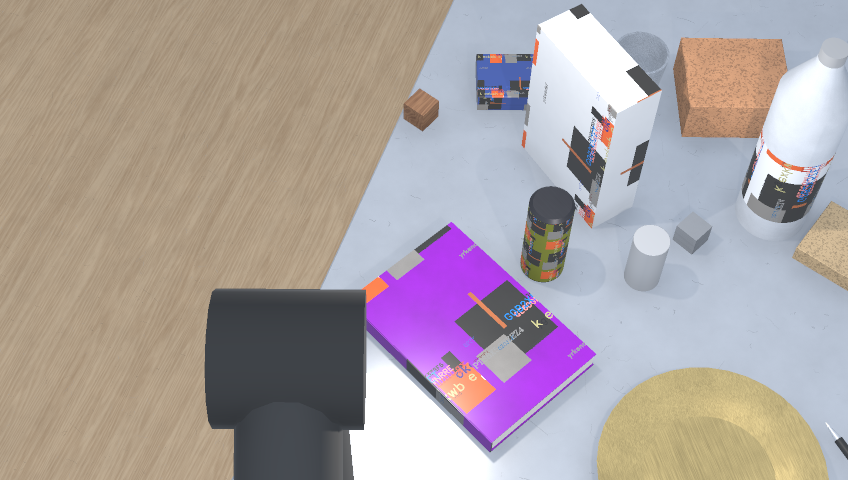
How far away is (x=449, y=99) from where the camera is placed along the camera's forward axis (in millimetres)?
1868

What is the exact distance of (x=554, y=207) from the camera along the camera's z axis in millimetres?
1614

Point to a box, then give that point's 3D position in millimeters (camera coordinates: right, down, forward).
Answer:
(726, 85), at (386, -197, 1809)

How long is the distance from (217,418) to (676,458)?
914 millimetres

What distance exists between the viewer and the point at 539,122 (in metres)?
1.751

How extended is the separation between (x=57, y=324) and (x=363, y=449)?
4.245ft

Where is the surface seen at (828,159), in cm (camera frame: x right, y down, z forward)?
(46.5, -9.3, 163.1)

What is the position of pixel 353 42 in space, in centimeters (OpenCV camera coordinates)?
(-15.5, -43.5, 312.1)

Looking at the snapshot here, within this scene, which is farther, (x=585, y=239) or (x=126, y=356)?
(x=126, y=356)

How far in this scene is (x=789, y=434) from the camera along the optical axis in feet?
5.241

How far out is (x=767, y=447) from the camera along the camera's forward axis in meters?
1.598

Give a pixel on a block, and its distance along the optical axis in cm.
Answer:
(421, 109), 181.7 cm

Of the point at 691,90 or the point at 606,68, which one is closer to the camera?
the point at 606,68

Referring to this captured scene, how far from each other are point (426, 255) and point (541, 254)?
0.141 metres

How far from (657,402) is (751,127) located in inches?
16.53

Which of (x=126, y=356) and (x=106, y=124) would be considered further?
(x=106, y=124)

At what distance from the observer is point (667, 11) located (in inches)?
77.25

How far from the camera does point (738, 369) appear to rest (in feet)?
5.437

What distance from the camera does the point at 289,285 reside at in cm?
277.6
